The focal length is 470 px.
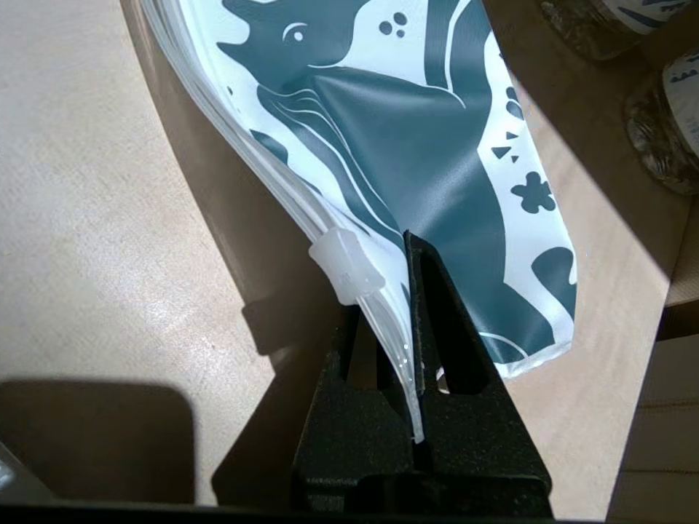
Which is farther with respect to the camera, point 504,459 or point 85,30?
point 85,30

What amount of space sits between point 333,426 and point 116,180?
69 millimetres

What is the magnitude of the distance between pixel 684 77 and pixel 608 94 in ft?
0.118

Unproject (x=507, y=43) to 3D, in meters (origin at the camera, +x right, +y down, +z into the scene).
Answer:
(0.071, -0.100, 0.212)

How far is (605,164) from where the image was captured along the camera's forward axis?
0.726 ft

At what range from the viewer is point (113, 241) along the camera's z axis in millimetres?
96

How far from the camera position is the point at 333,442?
0.074m

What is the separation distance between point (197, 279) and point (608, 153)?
0.685 ft

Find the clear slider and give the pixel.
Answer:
(346, 266)

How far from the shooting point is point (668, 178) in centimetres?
23.7

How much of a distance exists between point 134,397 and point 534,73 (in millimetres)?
210

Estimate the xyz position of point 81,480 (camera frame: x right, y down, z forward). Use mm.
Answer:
(-47, 39, 83)

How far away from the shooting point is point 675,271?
0.728 feet

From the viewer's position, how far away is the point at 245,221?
114 millimetres

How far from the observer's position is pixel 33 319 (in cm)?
8.6

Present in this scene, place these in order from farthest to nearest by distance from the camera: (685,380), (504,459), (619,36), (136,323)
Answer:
(685,380), (619,36), (136,323), (504,459)

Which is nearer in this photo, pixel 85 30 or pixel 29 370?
pixel 29 370

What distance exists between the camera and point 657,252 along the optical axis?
219mm
